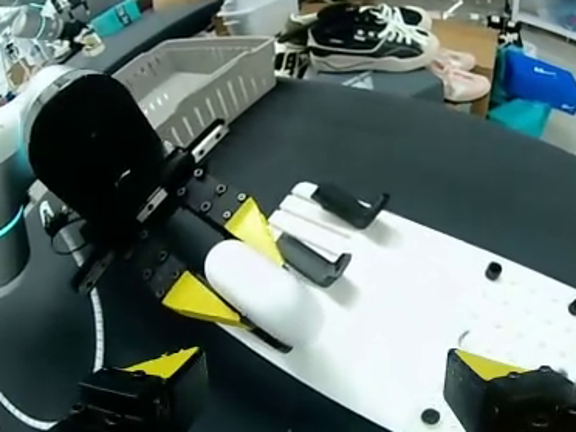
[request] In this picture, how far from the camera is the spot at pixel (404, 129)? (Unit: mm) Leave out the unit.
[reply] 353
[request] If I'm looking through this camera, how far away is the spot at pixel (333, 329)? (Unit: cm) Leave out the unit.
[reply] 23.0
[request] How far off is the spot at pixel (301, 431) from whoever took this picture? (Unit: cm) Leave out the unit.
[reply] 19.5
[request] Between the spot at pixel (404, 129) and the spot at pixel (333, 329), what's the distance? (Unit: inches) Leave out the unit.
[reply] 9.6
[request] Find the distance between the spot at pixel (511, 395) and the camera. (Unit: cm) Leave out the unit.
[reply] 5.6
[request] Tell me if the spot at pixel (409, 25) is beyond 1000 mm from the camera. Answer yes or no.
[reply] no
